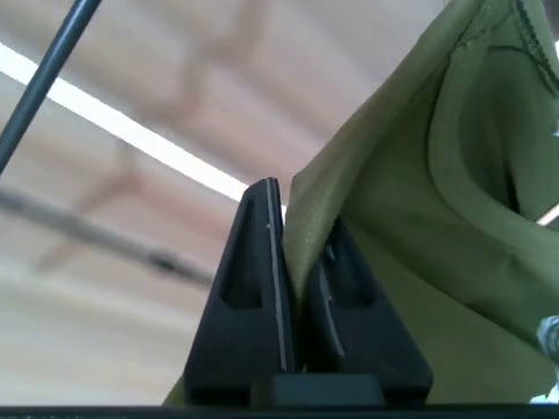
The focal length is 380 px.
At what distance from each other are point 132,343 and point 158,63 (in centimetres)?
74.8

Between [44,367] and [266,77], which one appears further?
[44,367]

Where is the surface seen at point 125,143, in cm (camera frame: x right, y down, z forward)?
(-30.1, -12.9, 72.7)

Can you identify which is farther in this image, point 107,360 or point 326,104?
point 107,360

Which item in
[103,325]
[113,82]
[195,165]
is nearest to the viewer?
[113,82]

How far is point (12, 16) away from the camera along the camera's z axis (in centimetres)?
56.2

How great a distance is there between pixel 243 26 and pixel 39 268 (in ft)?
2.166

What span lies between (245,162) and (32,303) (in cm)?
59.0

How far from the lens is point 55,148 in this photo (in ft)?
2.277

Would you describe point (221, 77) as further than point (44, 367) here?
No

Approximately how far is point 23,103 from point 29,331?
0.676m

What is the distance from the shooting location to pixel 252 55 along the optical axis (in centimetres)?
74.6

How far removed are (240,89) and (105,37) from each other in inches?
10.31

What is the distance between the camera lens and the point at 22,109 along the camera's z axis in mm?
432

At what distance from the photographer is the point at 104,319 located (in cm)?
94.5

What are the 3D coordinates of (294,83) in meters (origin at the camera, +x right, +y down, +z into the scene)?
(0.031, -0.267, 0.804)

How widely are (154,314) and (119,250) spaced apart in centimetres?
23.8

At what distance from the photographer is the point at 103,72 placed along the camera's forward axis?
2.141 ft

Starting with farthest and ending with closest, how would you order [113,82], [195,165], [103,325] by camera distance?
1. [103,325]
2. [195,165]
3. [113,82]

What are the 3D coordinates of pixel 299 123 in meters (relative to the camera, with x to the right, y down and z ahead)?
(0.045, -0.192, 0.855)

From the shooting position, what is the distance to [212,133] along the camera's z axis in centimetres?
79.5

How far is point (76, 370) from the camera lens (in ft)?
3.255

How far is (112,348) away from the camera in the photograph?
100.4 cm
